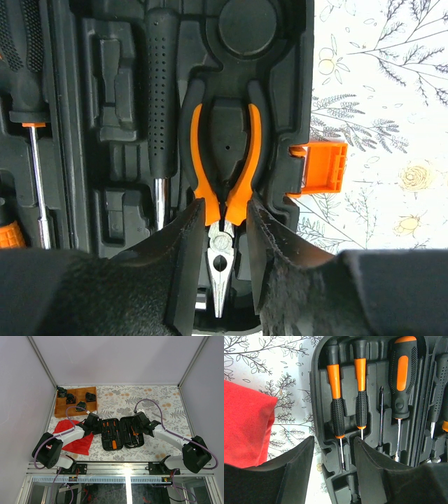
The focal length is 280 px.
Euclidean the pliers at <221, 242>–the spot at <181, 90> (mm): 103
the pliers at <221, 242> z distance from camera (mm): 184
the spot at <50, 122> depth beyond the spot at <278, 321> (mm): 115
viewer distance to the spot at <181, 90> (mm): 175
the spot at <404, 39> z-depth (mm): 178
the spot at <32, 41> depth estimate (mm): 163
